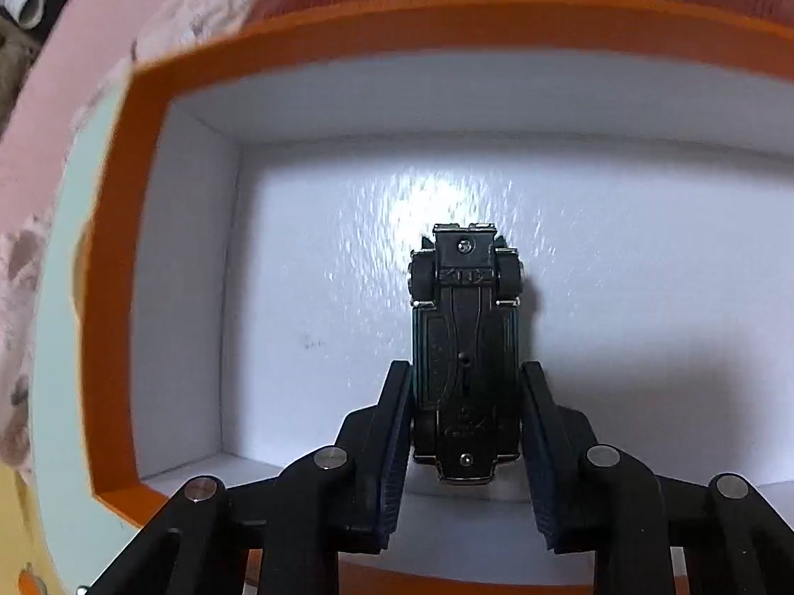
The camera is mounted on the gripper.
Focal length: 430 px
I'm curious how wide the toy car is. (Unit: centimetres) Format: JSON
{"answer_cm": 2.9}

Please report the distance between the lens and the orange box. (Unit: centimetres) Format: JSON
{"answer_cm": 9.4}

